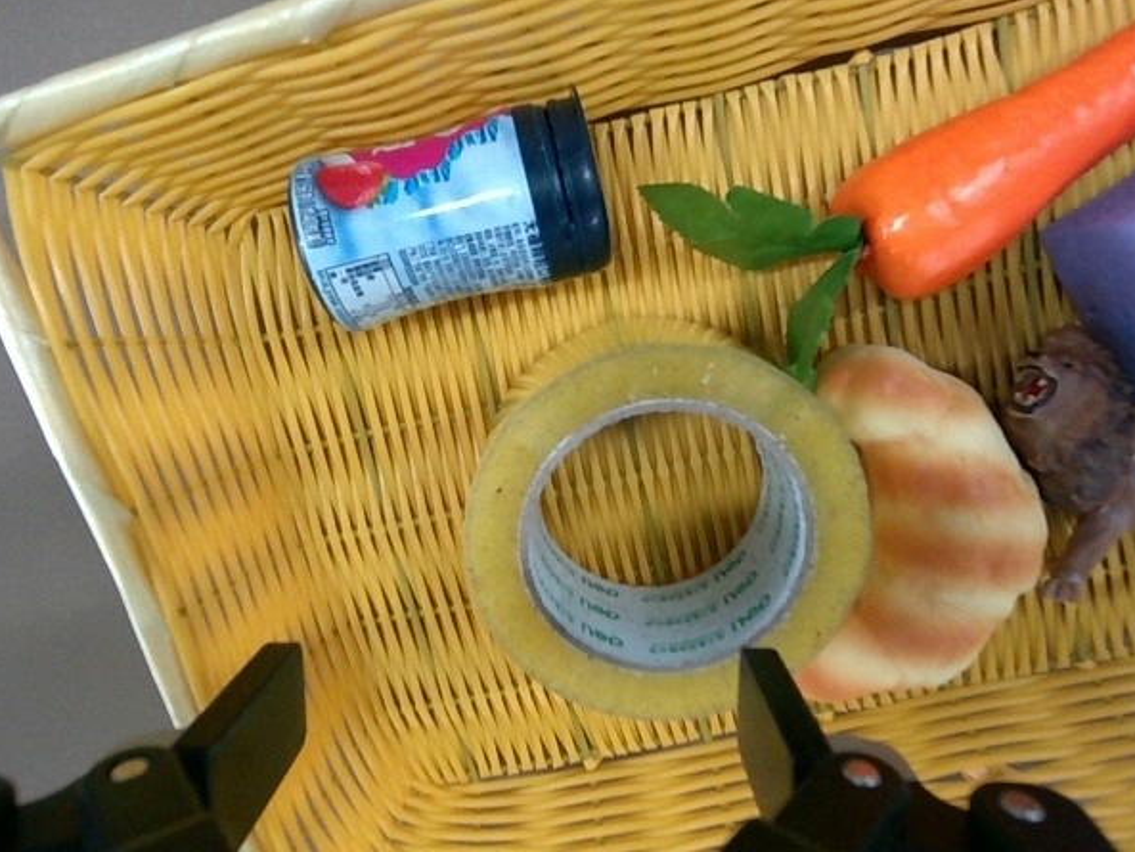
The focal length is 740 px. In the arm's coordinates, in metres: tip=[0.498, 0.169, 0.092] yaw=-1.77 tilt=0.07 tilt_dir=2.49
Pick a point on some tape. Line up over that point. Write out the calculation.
Tape: pixel (621, 650)
Going straight down, the gripper lands at: (542, 574)
Offset right in the picture ~ 0.023 m
Offset up in the picture ~ -0.026 m
Picture right, in the arm's axes = (cos(yaw), sin(yaw)) = (cos(-1.77), sin(-1.77)) = (-0.198, -0.980)
Picture up, in the arm's axes = (-sin(yaw), cos(yaw)) = (0.980, -0.198)
Move = offset right * picture right + offset up * picture up = 0.023 * (-0.198, -0.980) + (-0.026) * (0.980, -0.198) = (-0.030, -0.017) m
Goal = tip + move = (0.498, 0.169) + (-0.030, -0.017) = (0.468, 0.152) m
Length of the move = sqrt((-0.030)**2 + (-0.017)**2) = 0.034 m
Already lined up (within 0.02 m)? 0.034 >= 0.02, so no
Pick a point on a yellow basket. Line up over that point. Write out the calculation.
Yellow basket: pixel (268, 464)
Going straight down, the gripper lands at: (542, 574)
Offset right in the picture ~ -0.093 m
Offset up in the picture ~ 0.022 m
Picture right, in the arm's axes = (cos(yaw), sin(yaw)) = (cos(-1.77), sin(-1.77)) = (-0.198, -0.980)
Picture up, in the arm's axes = (-sin(yaw), cos(yaw)) = (0.980, -0.198)
Move = offset right * picture right + offset up * picture up = -0.093 * (-0.198, -0.980) + 0.022 * (0.980, -0.198) = (0.040, 0.087) m
Goal = tip + move = (0.498, 0.169) + (0.040, 0.087) = (0.538, 0.256) m
Length of the move = sqrt(0.040**2 + 0.087**2) = 0.096 m
Already lined up (within 0.02 m)? 0.096 >= 0.02, so no
